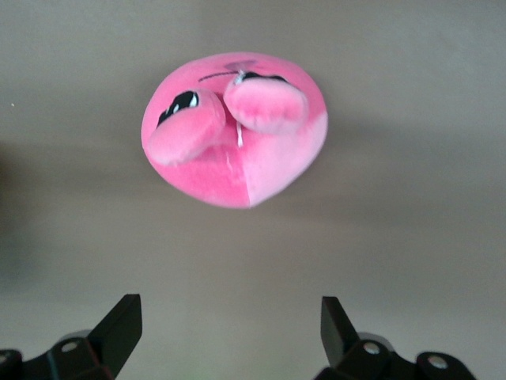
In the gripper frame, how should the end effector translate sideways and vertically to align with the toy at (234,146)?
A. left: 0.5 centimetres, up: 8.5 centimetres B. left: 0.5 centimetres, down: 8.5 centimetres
A
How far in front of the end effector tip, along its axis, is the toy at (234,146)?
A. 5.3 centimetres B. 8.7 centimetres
B
